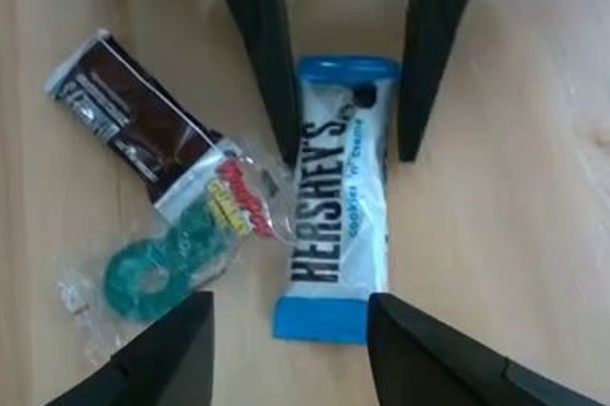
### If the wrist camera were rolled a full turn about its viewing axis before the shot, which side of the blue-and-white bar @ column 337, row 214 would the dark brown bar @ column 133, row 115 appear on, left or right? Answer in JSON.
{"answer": "left"}

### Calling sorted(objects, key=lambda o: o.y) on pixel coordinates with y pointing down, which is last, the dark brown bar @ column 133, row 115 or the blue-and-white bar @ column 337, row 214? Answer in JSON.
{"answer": "the blue-and-white bar"}

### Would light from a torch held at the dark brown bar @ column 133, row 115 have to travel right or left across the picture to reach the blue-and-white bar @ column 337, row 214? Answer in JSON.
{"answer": "right"}

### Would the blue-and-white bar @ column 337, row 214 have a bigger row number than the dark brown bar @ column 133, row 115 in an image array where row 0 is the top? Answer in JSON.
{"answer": "yes"}

